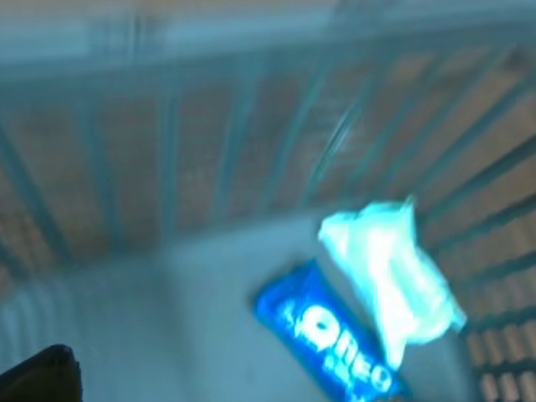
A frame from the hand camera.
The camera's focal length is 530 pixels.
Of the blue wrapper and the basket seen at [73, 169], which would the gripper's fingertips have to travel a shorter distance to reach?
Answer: the basket
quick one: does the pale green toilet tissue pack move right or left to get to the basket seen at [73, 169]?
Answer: left
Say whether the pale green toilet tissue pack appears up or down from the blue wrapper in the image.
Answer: up
